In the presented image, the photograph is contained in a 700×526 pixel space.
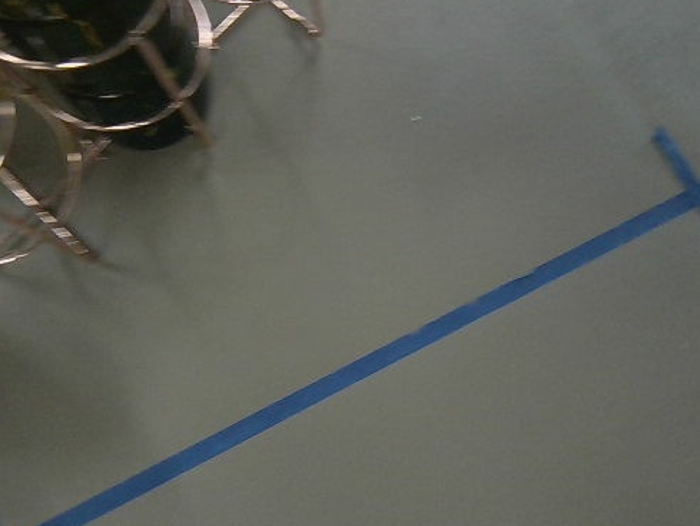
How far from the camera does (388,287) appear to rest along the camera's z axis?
1.113 feet

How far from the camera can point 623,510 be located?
0.319 metres

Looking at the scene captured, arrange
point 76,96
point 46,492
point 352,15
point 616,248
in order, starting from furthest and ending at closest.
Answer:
1. point 352,15
2. point 616,248
3. point 46,492
4. point 76,96

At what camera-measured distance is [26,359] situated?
0.330m

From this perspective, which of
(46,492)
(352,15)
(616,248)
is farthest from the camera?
(352,15)

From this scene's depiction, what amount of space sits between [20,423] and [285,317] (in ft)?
0.465

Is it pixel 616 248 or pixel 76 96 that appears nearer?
pixel 76 96

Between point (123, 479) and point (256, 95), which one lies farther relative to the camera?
point (256, 95)

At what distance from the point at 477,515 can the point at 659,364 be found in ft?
0.377

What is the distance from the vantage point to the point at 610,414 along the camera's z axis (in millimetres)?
327

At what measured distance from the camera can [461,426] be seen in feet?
1.071

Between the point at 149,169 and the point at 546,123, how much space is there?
0.211 meters

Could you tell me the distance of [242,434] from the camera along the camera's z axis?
324mm

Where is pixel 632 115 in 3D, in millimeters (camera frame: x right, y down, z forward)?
(149, -78, 358)

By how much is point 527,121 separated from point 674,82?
0.269ft

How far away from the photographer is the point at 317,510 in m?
0.318

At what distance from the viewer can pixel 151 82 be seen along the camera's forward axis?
0.301 meters

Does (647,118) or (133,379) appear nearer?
(133,379)

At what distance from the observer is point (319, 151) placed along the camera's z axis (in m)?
0.353

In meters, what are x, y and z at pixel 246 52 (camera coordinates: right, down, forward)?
(-0.057, -0.116, 0.364)

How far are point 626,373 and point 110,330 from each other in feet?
0.842

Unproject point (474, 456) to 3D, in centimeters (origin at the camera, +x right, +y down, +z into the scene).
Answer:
(6.0, 9.3, 32.4)

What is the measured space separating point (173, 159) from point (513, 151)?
179 millimetres
